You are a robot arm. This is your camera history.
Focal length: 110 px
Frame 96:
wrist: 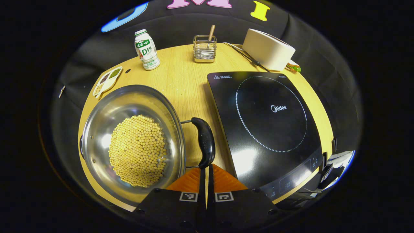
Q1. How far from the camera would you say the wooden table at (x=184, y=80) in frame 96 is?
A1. Close to 0.280 m.

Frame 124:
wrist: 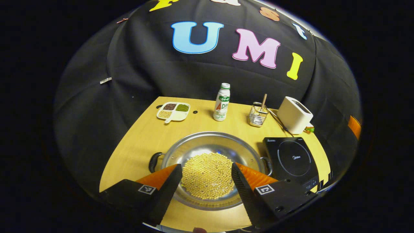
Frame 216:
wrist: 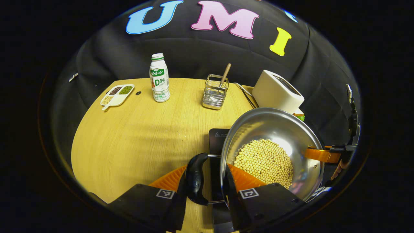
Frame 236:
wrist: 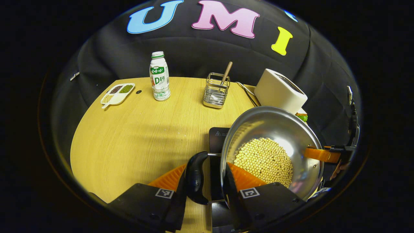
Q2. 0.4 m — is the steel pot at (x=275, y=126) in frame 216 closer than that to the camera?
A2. Yes.

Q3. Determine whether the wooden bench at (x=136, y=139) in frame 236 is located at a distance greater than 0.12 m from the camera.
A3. Yes.

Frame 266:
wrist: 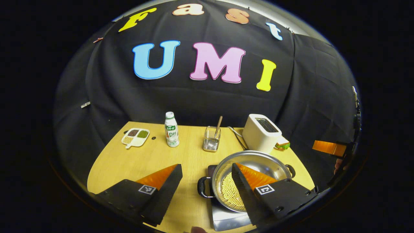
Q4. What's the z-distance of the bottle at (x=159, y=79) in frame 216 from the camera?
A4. I'd estimate 0.288 m.

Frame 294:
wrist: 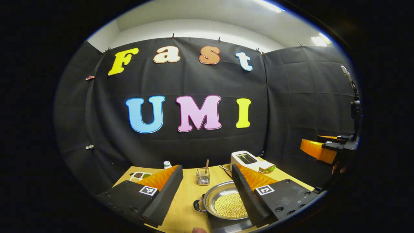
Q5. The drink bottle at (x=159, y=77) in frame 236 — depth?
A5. Estimated at 0.283 m.

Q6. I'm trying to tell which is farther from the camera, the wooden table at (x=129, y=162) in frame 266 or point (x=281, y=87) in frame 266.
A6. Point (x=281, y=87) in frame 266 is more distant.

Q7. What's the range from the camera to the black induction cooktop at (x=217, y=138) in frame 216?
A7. The depth is 0.223 m.

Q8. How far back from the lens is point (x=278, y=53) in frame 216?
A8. Roughly 0.422 m.

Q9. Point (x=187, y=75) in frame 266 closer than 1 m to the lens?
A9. Yes.

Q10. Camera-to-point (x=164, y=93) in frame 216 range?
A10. Its depth is about 0.345 m.

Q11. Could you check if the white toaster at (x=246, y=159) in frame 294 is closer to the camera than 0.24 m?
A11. No.

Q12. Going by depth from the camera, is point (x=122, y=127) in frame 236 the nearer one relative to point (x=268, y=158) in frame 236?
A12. No.

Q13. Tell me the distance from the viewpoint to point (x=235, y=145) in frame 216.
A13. I'd estimate 0.187 m.

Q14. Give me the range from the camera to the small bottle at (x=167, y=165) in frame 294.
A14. 0.490 m.

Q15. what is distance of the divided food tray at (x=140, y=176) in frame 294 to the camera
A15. Its depth is about 0.499 m.

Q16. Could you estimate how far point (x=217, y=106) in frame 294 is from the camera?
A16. The camera is 0.817 m from point (x=217, y=106) in frame 294.

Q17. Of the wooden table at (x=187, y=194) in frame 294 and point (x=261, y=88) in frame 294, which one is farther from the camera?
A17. Point (x=261, y=88) in frame 294.

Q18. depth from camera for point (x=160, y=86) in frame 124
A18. Roughly 0.641 m.

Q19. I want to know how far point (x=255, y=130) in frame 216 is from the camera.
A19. 0.212 m from the camera.

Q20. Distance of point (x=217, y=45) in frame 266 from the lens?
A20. Roughly 0.498 m from the viewpoint.

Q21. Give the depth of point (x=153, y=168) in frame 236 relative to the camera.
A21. Looks like 0.191 m.

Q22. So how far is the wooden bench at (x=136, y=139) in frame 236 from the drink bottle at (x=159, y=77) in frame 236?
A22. It's about 0.225 m.

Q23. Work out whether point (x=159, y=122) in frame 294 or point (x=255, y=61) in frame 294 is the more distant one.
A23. Point (x=255, y=61) in frame 294 is further.

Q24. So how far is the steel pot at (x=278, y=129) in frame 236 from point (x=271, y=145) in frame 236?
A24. roughly 0.049 m

